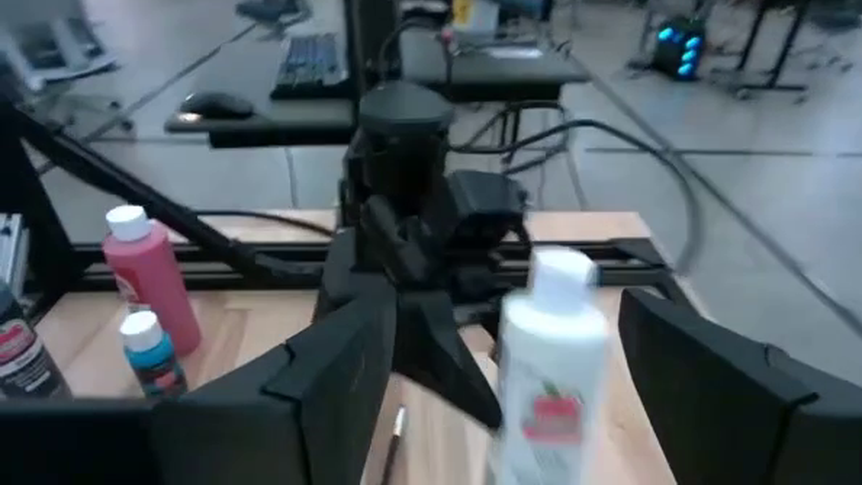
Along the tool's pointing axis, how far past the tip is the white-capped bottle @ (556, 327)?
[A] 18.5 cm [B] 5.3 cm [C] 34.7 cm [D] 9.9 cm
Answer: D
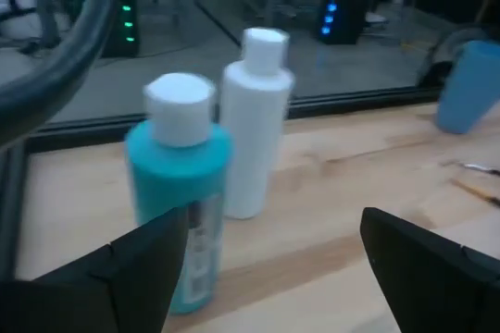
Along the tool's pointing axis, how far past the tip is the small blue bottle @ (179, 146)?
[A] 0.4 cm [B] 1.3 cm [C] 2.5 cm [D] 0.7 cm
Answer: C
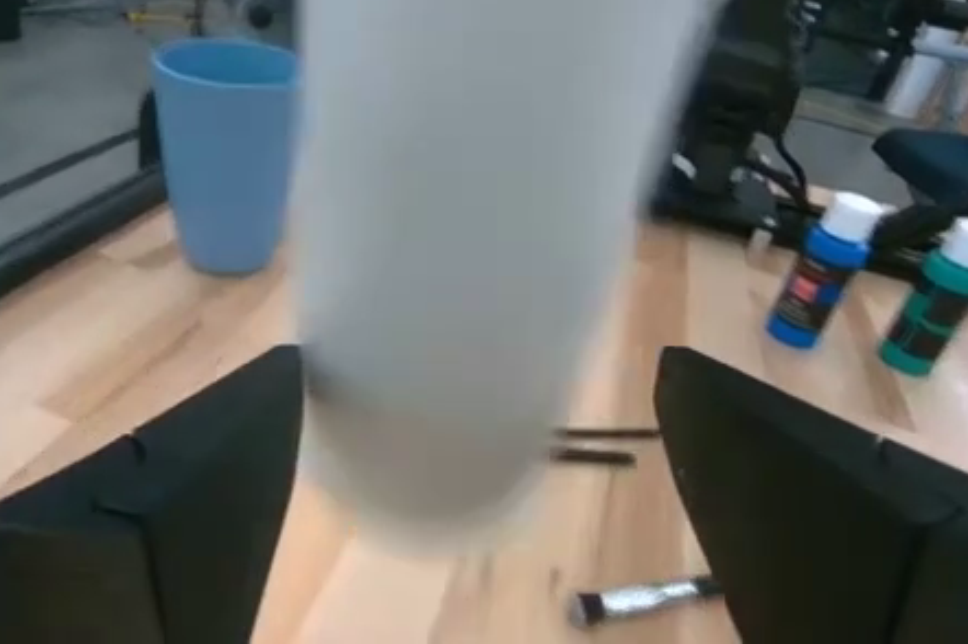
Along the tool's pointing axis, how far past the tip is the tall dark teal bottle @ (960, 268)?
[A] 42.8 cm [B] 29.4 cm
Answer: B
